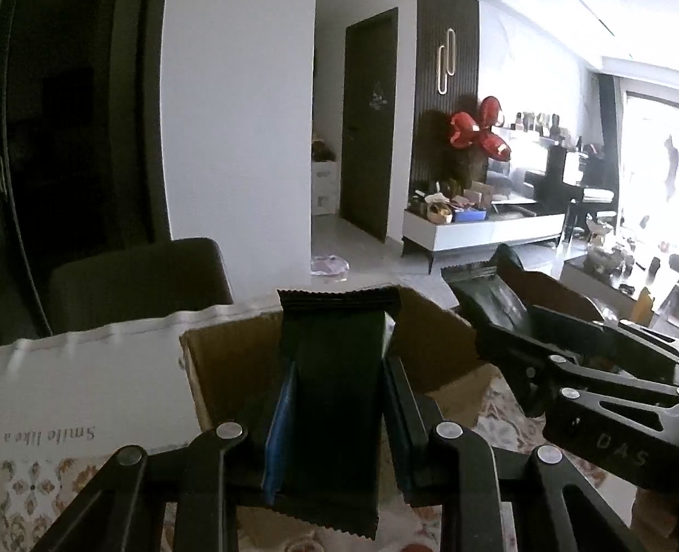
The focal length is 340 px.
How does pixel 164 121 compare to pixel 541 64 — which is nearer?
pixel 164 121

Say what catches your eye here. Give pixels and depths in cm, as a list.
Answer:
- open cardboard box (232,376): 30.2 cm
- dark green snack packet (337,376): 11.4 cm

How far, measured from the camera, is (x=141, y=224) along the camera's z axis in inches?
49.32

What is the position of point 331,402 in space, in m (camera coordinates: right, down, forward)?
(-0.003, 0.043, 0.110)

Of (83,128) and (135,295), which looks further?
(83,128)

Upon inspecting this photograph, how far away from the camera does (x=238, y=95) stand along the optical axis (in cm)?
110.4

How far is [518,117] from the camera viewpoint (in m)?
2.62

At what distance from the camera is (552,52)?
8.419ft

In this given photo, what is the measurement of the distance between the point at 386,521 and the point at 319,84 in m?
4.15

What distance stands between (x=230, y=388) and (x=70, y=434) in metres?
0.25

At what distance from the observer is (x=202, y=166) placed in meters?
1.16

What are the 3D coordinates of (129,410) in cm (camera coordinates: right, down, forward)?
(-27.1, 17.3, 35.2)

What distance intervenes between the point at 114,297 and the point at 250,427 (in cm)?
59.2

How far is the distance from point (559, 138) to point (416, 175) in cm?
202.7

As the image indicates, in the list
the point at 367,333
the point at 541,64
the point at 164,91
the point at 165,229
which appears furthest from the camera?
the point at 541,64

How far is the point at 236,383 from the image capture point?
1.008 ft

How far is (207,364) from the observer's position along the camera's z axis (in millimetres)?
284

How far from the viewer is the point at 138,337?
49.2cm
